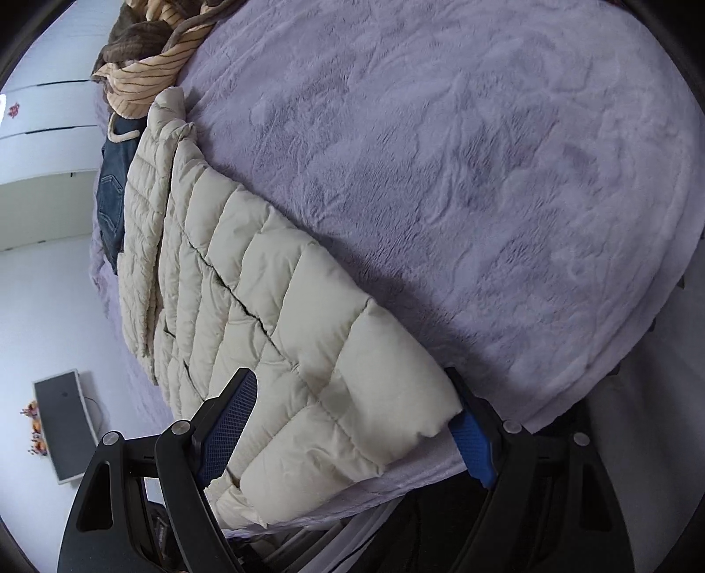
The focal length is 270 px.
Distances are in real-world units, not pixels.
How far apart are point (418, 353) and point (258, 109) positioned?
201 millimetres

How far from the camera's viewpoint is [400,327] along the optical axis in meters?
0.104

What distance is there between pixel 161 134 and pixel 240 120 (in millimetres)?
116

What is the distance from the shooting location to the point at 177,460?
55 mm

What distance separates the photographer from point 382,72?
0.105 meters

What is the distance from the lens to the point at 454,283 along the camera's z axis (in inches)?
4.23

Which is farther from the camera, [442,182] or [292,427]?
[292,427]

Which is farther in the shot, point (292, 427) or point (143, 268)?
point (143, 268)

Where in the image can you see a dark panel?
[66, 423]

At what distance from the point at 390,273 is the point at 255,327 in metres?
0.082

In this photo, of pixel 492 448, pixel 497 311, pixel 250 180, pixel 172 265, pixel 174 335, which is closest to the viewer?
pixel 492 448

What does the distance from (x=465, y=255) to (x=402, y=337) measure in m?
0.042

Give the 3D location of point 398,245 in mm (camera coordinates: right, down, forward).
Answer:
(23, -25, 119)

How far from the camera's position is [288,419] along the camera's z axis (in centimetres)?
13.5

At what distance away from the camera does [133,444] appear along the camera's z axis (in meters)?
0.061

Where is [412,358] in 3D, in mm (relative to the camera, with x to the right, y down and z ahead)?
(24, 21, 96)

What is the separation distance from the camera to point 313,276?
0.396ft

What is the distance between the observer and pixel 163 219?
0.233 m
